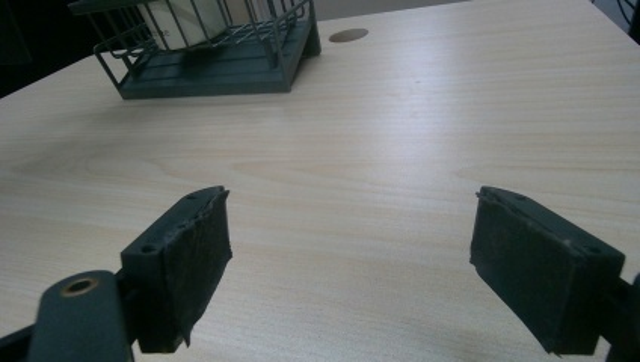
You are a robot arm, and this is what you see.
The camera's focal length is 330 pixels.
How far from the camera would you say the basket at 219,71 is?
Approx. 37.0 cm
